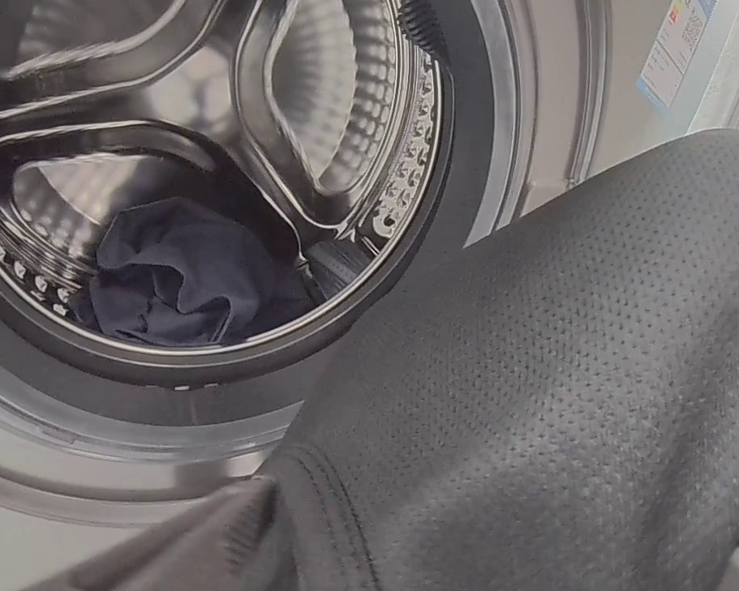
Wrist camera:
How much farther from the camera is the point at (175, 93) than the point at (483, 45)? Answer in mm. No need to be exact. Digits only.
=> 192
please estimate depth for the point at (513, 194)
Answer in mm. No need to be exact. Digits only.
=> 247
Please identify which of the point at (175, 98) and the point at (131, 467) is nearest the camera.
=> point at (131, 467)
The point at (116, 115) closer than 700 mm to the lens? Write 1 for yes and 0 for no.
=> 1
